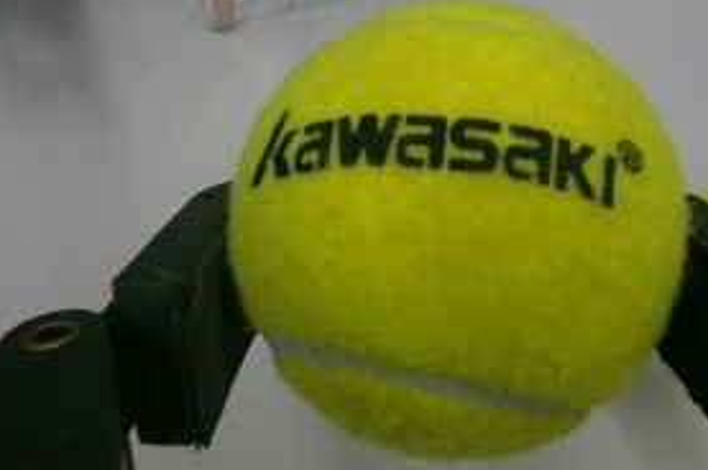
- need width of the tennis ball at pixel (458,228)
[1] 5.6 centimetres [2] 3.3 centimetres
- 1
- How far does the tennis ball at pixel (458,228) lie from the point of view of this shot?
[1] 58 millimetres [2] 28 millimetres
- 1
